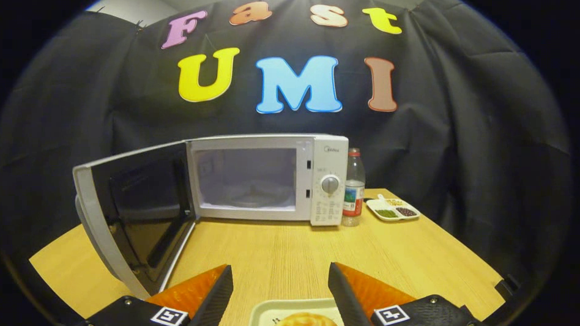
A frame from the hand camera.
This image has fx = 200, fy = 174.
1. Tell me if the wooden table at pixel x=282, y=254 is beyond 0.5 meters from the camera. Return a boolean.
False
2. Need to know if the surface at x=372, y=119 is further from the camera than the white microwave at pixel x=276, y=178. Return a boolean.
True
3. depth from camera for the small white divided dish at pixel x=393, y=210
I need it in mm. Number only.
533
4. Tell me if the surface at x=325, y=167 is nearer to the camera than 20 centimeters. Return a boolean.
False
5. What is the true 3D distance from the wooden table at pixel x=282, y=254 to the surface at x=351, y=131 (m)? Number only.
0.622
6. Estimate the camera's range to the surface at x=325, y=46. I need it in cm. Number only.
73.9
